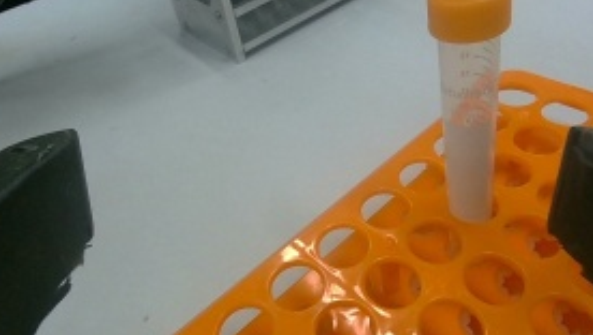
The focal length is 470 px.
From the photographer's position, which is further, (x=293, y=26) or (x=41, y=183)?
(x=293, y=26)

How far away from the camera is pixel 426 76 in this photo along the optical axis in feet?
1.03

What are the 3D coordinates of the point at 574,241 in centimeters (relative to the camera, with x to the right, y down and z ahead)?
(4.9, 1.3, 8.4)

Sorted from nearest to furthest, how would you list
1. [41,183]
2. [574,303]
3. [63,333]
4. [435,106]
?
1. [41,183]
2. [574,303]
3. [63,333]
4. [435,106]

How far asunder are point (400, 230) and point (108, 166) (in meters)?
0.21

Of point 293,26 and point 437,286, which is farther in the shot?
point 293,26

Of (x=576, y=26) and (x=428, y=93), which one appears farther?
(x=576, y=26)

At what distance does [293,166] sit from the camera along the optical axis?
272mm

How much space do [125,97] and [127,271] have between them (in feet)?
0.54

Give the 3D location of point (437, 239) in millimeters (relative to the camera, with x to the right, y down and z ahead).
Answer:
(51, 26, 171)

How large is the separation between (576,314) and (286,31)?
30.7 cm

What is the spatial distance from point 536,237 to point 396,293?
0.05 metres

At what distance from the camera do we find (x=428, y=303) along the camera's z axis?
0.483ft

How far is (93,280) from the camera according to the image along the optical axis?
0.24 metres

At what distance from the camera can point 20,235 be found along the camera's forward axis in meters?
0.07

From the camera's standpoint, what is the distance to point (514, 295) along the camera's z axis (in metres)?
0.15

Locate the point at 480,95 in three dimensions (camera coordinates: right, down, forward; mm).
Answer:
(52, -21, 134)

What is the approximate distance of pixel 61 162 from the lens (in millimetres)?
77

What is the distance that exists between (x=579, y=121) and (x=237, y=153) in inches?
7.70

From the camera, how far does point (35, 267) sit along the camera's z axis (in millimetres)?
71

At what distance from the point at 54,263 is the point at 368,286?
0.351 ft

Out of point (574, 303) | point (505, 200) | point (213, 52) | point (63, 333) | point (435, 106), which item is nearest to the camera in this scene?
point (574, 303)

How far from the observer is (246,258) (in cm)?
23.1
